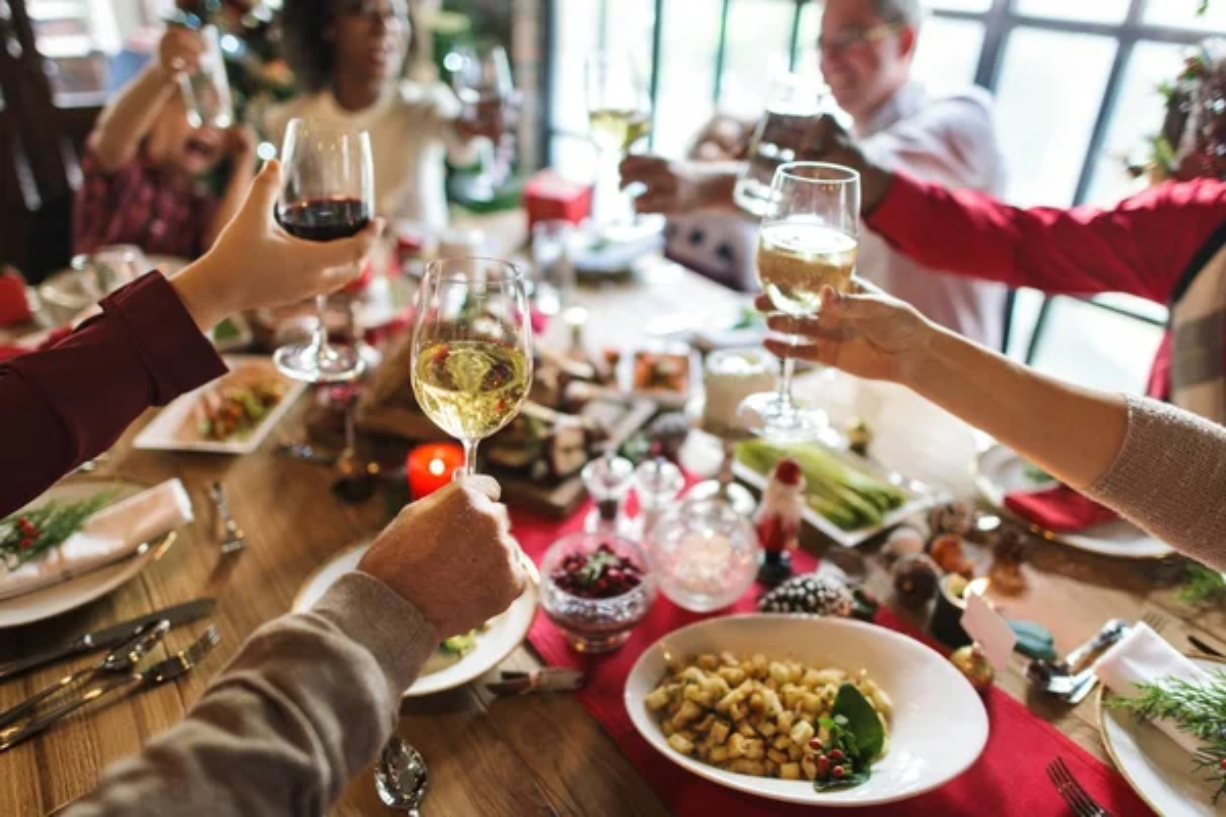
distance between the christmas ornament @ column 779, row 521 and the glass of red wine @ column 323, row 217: 47.4 centimetres
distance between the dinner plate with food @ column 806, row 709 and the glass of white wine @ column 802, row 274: 33.8 centimetres
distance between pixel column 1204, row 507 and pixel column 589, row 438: 55.4 centimetres
